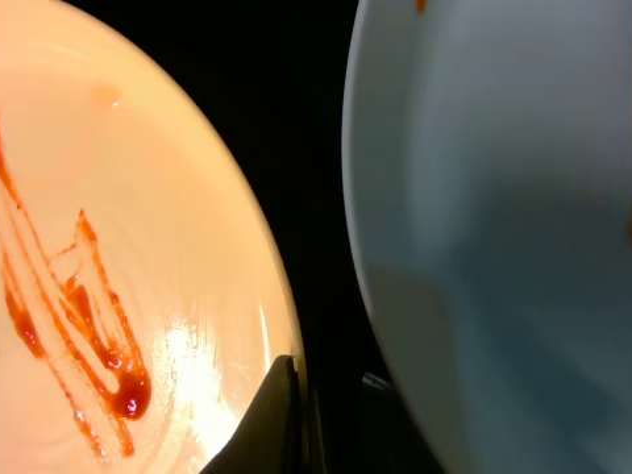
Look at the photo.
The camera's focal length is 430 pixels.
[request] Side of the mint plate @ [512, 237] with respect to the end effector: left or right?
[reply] Should be right.
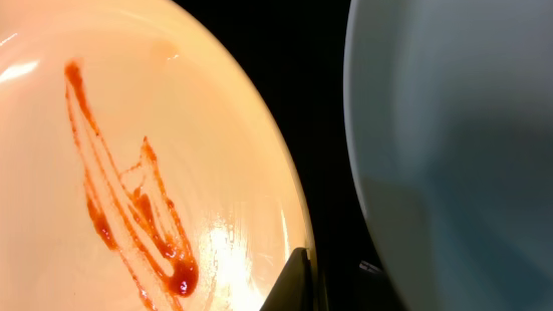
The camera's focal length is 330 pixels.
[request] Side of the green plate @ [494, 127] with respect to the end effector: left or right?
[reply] Should be right.
